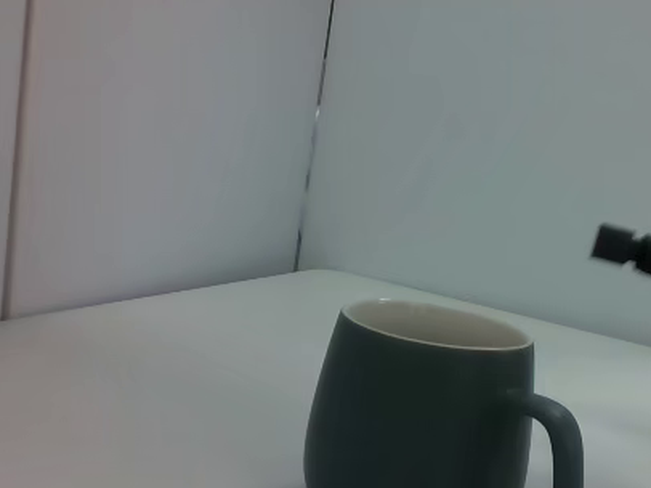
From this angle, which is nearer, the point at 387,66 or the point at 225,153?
the point at 225,153

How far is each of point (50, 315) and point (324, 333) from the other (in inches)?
7.58

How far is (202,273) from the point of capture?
0.810 m

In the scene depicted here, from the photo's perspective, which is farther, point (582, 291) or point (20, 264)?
point (582, 291)

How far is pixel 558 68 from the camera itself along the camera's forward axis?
0.835m

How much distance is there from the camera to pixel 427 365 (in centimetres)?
36.3

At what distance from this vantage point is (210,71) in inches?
29.86

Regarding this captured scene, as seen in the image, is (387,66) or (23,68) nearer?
(23,68)

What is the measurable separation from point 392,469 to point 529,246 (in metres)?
0.526

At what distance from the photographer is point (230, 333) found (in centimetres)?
68.6

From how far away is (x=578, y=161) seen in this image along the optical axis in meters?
0.837

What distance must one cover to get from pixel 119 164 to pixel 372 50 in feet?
1.025

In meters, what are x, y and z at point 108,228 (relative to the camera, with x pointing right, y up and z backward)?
(-0.151, 0.010, -0.692)

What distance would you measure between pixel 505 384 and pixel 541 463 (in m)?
0.152

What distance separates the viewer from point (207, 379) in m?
0.570

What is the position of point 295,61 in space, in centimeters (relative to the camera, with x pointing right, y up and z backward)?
(-2.6, 15.9, -86.8)

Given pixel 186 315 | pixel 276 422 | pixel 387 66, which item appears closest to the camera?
pixel 276 422

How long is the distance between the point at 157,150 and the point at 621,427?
1.233 feet

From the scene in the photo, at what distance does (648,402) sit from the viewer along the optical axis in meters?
0.651

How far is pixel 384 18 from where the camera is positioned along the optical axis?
0.898 m

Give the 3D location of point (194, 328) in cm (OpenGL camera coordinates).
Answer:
(-9.1, -5.9, -68.3)

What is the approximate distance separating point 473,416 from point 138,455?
0.166 meters

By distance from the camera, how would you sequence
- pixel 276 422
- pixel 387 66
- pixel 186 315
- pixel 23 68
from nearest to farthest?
pixel 276 422 < pixel 23 68 < pixel 186 315 < pixel 387 66
